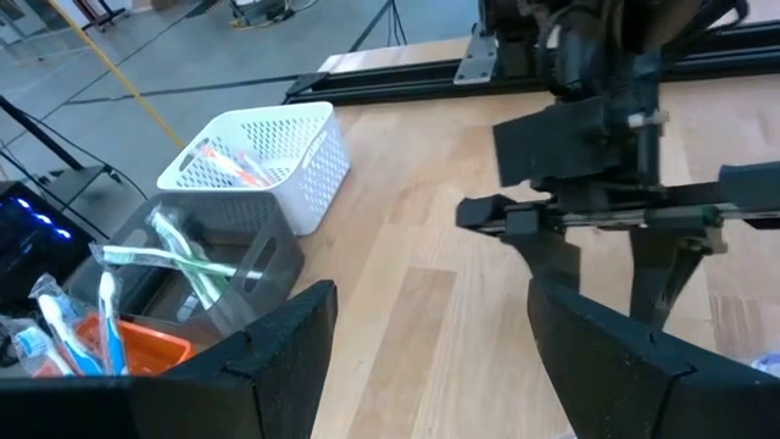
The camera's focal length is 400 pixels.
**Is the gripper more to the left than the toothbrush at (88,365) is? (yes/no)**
No.

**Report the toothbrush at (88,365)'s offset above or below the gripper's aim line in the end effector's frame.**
Offset is 6.8 inches down.

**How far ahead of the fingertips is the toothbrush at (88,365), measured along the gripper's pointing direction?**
7.0 inches more.

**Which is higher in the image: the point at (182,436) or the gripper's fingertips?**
In the image, the gripper's fingertips appear higher than the point at (182,436).

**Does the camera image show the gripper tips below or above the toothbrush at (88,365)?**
In the camera image, the gripper tips are above the toothbrush at (88,365).

